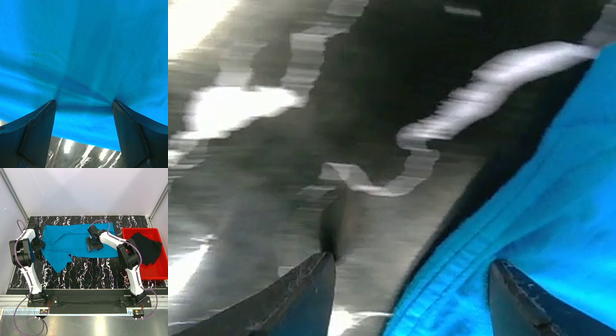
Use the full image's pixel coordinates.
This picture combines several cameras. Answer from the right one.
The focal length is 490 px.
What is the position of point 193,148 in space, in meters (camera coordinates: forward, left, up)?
(0.138, 0.055, 0.005)

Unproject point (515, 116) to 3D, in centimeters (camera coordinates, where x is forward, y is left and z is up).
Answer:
(12.4, -3.2, 1.3)

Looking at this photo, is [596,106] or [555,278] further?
[555,278]

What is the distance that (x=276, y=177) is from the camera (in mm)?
140

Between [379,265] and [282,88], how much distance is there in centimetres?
6.3

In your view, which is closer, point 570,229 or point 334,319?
point 570,229

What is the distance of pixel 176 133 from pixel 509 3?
0.307 feet

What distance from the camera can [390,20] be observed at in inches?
4.51

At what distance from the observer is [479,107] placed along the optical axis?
123 mm

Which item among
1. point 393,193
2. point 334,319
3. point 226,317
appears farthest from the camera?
point 334,319

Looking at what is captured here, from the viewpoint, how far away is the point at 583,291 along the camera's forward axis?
14.5 cm

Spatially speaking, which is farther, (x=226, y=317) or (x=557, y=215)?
(x=557, y=215)

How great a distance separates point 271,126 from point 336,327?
8.0cm

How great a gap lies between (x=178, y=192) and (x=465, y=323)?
9.9 centimetres

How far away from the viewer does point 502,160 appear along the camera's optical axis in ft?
0.428

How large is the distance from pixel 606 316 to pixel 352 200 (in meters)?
0.089

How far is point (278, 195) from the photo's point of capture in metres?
0.143

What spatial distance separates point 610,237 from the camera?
0.136 meters

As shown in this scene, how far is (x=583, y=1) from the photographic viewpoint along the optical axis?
0.355 ft

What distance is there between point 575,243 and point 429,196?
0.045 metres

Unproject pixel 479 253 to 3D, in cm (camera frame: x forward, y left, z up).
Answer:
(14.2, -2.6, -2.6)

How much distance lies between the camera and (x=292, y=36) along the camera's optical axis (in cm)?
11.9

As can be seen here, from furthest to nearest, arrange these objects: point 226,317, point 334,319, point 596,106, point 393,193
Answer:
point 334,319 > point 393,193 > point 596,106 > point 226,317
